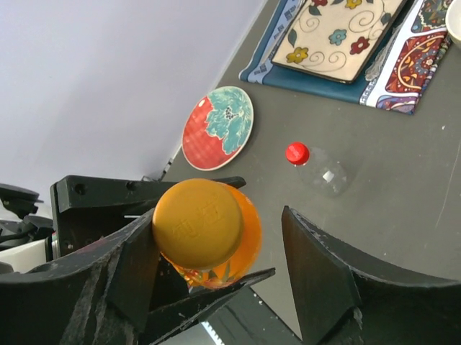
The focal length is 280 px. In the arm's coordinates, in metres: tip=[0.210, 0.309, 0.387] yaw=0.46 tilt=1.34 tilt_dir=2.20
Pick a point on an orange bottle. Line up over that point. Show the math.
Orange bottle: pixel (207, 224)
Spot straight below the gripper: (223, 213)
Offset right in the image ≈ 0.011 m, after correcting for the viewing angle (in raw pixels, the point is left of the landing spot)
Offset up in the image ≈ -0.013 m
Image right, in the arm's axes = (cos(yaw), sin(yaw)) = (cos(0.46), sin(0.46)) = (0.896, 0.444)
Image up, in the arm's axes = (-sin(yaw), cos(yaw)) = (-0.444, 0.896)
Move = offset right × image right + offset up × image up = 0.011 × (0.896, 0.444) + (-0.013) × (-0.444, 0.896) = (0.016, -0.007) m
New position = tip + move = (0.210, 0.309) + (0.016, -0.007) = (0.226, 0.302) m
Length of the move = √(0.016² + (-0.007)²) = 0.017 m
Lined up to begin with (within 0.02 m)? 0.017 < 0.02, so yes
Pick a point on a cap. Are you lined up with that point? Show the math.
Cap: pixel (297, 152)
Spot straight below the gripper: (223, 213)
Offset right in the image ≈ -0.034 m, after correcting for the viewing angle (in raw pixels, the point is right of the landing spot)
Offset up in the image ≈ 0.137 m
Image right, in the arm's axes = (cos(yaw), sin(yaw)) = (cos(0.46), sin(0.46)) = (0.896, 0.444)
Image up, in the arm's axes = (-sin(yaw), cos(yaw)) = (-0.444, 0.896)
Move = offset right × image right + offset up × image up = -0.034 × (0.896, 0.444) + 0.137 × (-0.444, 0.896) = (-0.091, 0.108) m
New position = tip + move = (0.210, 0.309) + (-0.091, 0.108) = (0.119, 0.417) m
Length of the move = √((-0.091)² + 0.108²) = 0.141 m
Lined up (within 0.02 m)? 0.141 ≥ 0.02, so no
